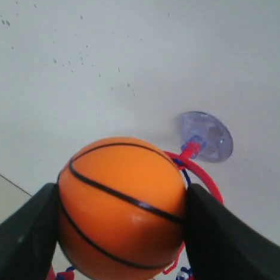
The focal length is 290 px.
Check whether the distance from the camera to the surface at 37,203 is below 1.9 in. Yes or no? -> No.
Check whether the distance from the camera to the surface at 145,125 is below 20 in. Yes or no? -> Yes.
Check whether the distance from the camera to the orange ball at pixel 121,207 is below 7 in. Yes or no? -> Yes.
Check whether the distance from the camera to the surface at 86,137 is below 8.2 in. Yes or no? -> No.
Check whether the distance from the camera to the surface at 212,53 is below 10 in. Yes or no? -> Yes.
